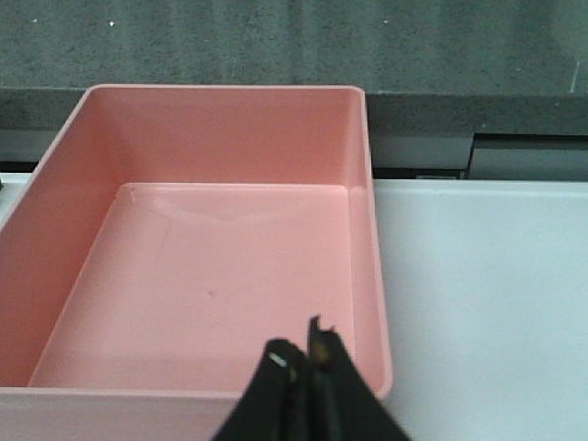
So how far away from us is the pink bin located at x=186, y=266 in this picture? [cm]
50.6
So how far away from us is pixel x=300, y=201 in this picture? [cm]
57.4
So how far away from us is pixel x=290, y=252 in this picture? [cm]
52.0
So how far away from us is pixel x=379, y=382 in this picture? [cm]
31.0
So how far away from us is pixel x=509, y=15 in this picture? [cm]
67.9
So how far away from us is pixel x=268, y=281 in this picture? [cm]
49.4
